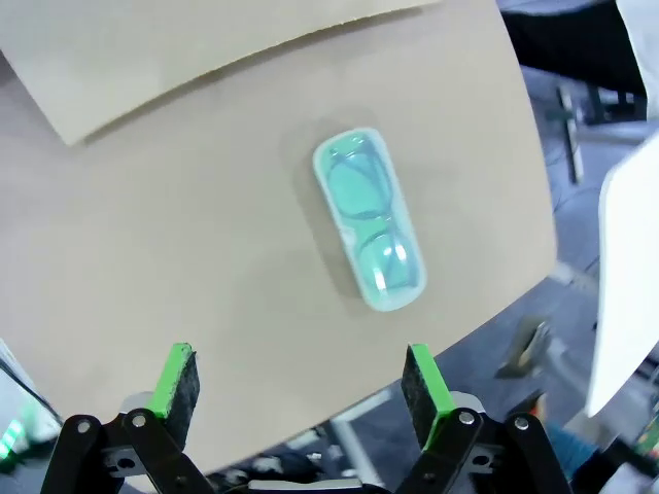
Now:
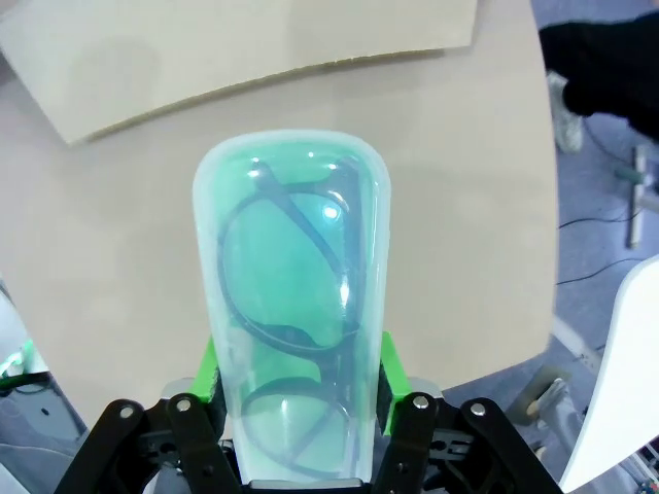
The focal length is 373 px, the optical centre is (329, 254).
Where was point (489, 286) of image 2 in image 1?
[495, 218]
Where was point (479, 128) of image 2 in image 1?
[456, 73]
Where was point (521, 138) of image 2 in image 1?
[492, 77]
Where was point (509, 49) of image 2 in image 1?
[465, 3]
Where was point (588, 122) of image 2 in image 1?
hidden
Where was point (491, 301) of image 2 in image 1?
[499, 231]
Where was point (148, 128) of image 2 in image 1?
[144, 122]
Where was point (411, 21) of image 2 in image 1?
out of view
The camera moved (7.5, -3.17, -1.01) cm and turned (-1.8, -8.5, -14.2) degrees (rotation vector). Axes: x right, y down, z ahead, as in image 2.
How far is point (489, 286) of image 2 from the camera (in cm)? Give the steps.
In image 1: (495, 218)
Lens distortion: too large to triangulate
Depth ≈ 35.4 cm
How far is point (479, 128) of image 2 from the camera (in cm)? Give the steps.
In image 1: (456, 73)
Lens distortion: too large to triangulate
Depth ≈ 29.5 cm
